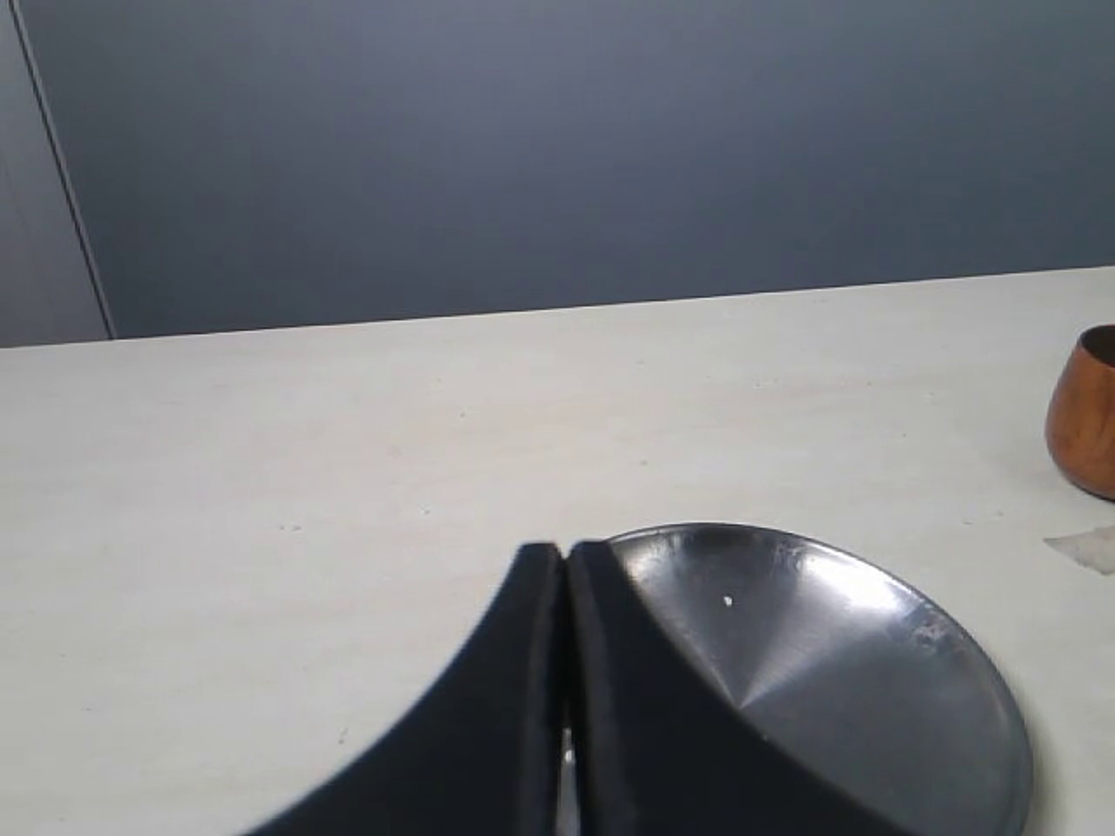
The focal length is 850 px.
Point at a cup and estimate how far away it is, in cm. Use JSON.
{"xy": [1084, 410], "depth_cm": 45.0}
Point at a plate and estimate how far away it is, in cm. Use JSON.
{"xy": [837, 681], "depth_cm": 34.6}
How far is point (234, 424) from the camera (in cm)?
56.0
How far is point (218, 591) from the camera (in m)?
0.417
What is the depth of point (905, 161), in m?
0.880
